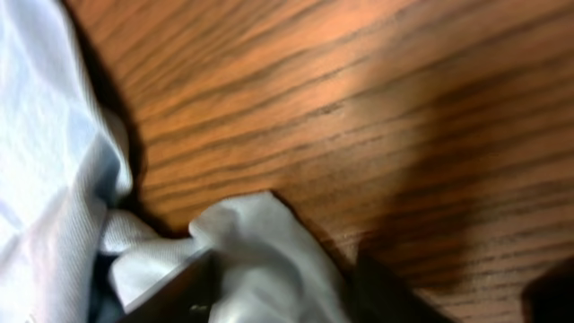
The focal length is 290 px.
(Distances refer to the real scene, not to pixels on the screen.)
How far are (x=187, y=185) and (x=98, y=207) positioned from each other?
0.119 ft

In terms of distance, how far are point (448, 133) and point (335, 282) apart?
0.187ft

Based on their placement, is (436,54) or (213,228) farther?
(213,228)

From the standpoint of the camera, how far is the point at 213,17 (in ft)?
0.31

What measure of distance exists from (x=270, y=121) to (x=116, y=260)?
84 millimetres

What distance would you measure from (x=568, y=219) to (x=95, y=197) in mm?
154

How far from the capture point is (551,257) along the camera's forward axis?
0.255 ft

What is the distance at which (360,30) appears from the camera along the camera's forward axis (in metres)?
0.08

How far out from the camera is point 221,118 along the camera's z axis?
103 millimetres

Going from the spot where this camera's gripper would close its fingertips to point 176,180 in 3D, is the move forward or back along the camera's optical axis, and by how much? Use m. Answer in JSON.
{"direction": "forward", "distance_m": 0.023}

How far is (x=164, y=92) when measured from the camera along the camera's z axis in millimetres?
109

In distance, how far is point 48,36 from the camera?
117 mm

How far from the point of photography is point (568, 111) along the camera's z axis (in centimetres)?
6.9

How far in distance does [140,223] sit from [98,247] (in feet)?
0.06

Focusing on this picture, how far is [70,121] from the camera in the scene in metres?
0.12

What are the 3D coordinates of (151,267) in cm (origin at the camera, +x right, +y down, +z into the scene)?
(-5.1, 4.1, 11.0)

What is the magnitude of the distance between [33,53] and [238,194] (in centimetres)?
10.4

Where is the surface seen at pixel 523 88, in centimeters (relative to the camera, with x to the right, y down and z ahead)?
(5.9, -1.8, 7.1)

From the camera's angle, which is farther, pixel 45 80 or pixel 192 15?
pixel 45 80

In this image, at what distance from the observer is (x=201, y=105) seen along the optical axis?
0.10 metres

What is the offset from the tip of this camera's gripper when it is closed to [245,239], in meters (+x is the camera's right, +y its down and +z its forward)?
(-0.013, -0.008, 0.004)

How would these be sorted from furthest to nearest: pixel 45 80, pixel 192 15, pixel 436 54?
pixel 45 80 → pixel 192 15 → pixel 436 54

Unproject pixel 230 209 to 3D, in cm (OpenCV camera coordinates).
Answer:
(-1.9, 1.8, 10.4)

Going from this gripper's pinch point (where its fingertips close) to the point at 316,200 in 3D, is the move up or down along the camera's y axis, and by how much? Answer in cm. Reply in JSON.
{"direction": "up", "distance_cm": 2.1}

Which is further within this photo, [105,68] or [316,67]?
[105,68]

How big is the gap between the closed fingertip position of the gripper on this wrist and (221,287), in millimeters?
21

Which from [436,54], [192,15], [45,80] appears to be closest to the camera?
[436,54]
